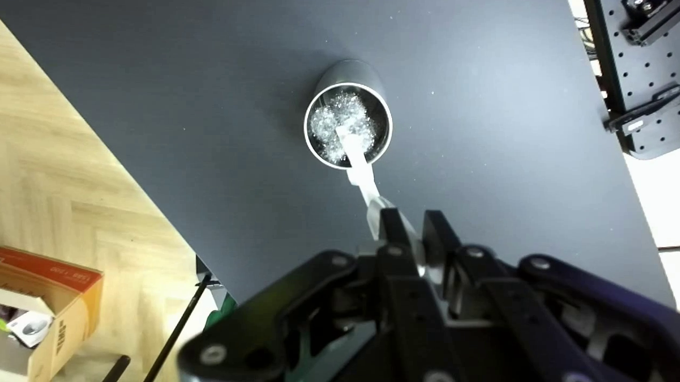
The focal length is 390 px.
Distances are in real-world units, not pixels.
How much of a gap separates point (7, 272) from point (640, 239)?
6.278 feet

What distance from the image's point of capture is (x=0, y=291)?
1.306m

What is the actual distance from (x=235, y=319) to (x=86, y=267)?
1820 mm

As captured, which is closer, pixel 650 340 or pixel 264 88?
pixel 650 340

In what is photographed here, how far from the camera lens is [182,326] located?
1263 mm

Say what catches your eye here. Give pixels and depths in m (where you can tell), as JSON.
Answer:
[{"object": "cardboard box", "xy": [75, 322], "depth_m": 1.482}, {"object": "bristles", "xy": [340, 118]}]

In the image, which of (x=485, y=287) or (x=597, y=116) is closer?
(x=485, y=287)

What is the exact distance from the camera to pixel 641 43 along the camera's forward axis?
53.3 cm

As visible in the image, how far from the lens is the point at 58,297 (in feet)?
4.656

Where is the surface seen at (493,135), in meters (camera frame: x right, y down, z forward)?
(0.238, -0.086, 0.608)

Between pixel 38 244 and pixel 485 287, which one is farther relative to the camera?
pixel 38 244

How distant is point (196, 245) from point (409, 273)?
651 mm

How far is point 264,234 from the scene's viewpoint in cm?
68.8

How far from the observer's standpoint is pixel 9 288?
4.566ft

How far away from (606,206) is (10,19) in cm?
95.4

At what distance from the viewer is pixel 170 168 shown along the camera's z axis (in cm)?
64.6

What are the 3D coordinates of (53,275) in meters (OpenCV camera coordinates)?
(-1.086, 0.322, 1.501)

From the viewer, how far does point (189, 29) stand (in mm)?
564
